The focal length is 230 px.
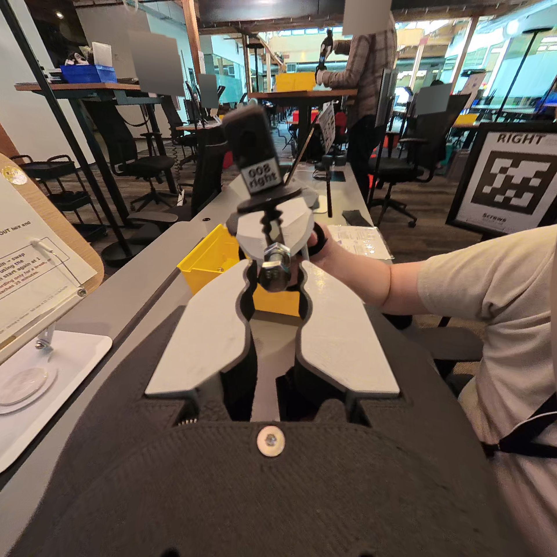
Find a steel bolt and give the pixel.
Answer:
(273, 276)

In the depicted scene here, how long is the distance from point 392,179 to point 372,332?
253.9 centimetres

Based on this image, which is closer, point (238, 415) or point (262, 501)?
point (262, 501)

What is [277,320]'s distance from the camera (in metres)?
0.495

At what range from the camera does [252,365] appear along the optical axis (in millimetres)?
80

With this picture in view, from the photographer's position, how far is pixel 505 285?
305mm

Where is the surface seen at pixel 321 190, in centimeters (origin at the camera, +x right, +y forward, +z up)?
(23.7, 128.6, 48.6)

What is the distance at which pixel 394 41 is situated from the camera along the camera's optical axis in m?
1.617

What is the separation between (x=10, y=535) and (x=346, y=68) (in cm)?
231.7

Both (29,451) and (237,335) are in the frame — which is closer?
(237,335)

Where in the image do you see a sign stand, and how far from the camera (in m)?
(36, 256), 0.331 m

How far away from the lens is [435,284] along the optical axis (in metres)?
0.361

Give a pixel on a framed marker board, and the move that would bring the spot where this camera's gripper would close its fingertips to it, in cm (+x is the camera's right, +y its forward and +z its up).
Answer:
[512, 183], offset (65.5, 50.9, 25.6)

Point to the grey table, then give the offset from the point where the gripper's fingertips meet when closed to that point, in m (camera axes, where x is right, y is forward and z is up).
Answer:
[126, 301], offset (-0.356, 0.405, -0.064)

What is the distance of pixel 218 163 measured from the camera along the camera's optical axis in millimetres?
1389

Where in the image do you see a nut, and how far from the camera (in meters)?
(276, 250), 0.141 meters

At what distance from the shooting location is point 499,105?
462.2 cm

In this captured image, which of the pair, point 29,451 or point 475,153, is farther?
point 475,153

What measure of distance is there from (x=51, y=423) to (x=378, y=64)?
7.797 feet

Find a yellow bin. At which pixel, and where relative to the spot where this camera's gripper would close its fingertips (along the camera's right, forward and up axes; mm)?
(211, 262), offset (-172, 457, 32)

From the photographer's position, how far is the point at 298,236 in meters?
0.163

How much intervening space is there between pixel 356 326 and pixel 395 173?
7.945 feet

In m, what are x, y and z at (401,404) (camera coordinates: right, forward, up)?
(0.032, 0.061, -0.033)
